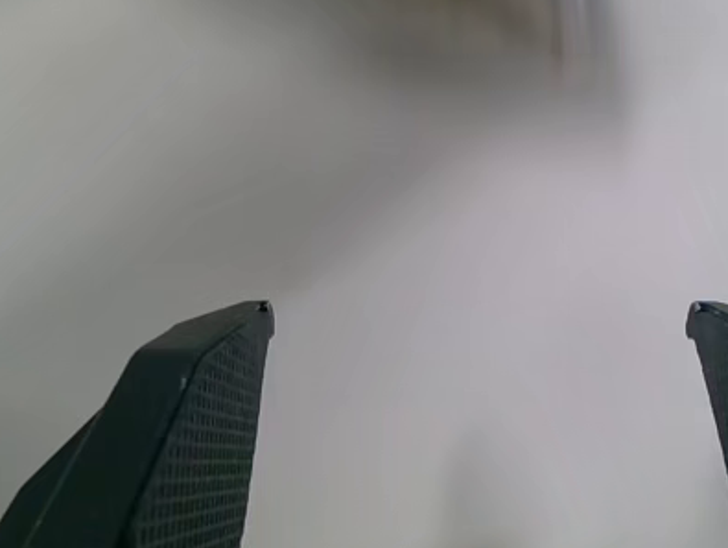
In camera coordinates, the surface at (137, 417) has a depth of 2.7 inches.
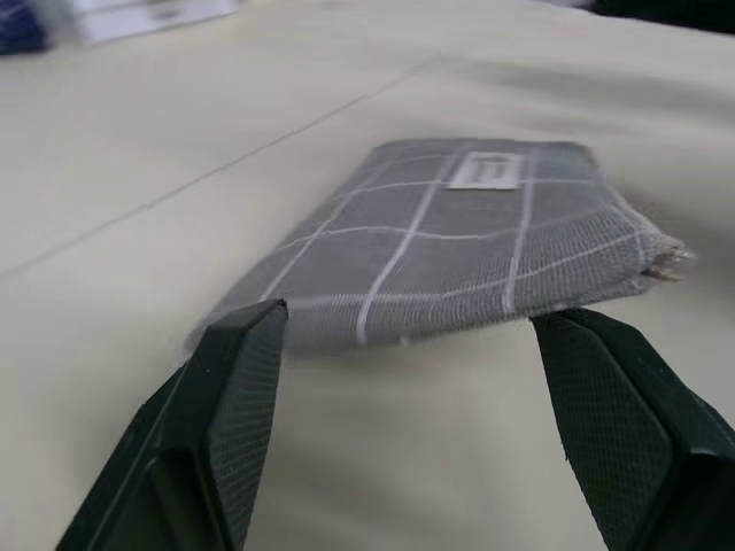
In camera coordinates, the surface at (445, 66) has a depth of 16.9 inches.
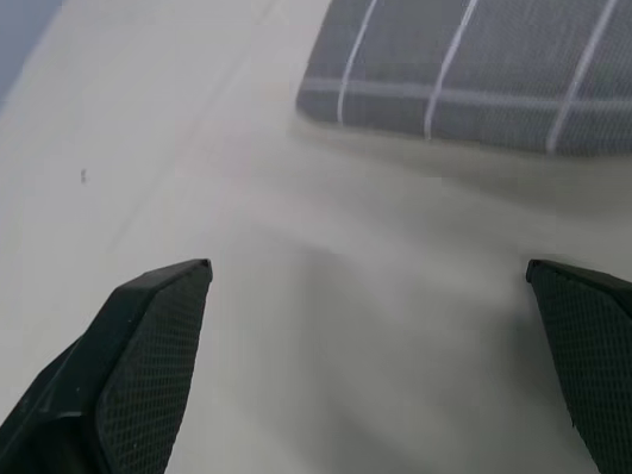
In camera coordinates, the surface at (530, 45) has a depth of 4.2 inches.
